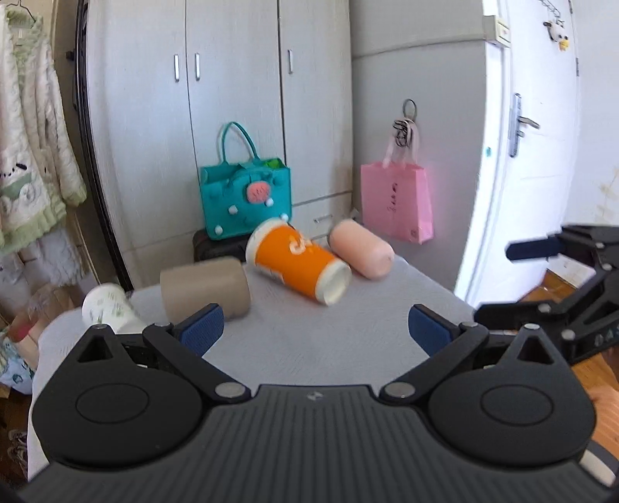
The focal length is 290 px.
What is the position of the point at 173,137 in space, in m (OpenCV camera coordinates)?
(-0.469, -0.343, 0.846)

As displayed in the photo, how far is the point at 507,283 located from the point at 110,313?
4.705ft

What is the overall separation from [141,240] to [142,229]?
4.1 cm

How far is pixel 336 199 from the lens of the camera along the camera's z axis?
4.389 ft

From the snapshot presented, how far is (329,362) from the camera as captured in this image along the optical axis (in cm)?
29.2

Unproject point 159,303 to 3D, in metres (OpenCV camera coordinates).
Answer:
(-0.224, 0.093, 0.371)

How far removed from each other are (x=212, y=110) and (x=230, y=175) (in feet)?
0.82

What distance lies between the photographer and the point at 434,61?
758 millimetres

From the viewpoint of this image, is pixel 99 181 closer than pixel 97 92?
No

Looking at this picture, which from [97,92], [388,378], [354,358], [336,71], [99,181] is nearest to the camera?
[388,378]

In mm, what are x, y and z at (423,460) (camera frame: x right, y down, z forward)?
(20, 39, 37)

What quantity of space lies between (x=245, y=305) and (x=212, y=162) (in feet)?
2.49

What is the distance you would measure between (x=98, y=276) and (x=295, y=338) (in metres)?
1.09

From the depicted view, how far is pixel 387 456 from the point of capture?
0.130ft

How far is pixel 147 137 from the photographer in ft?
2.61

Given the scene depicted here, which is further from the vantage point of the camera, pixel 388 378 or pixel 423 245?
pixel 423 245

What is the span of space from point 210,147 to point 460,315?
0.92 meters

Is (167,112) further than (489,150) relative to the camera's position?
Yes

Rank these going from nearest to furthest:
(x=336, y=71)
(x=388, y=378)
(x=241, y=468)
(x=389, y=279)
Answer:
(x=241, y=468)
(x=388, y=378)
(x=389, y=279)
(x=336, y=71)

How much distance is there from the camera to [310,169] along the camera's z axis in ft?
3.92

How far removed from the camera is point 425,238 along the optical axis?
0.97 m

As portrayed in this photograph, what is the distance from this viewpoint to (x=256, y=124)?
39.00 inches

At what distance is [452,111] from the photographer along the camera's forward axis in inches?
30.31
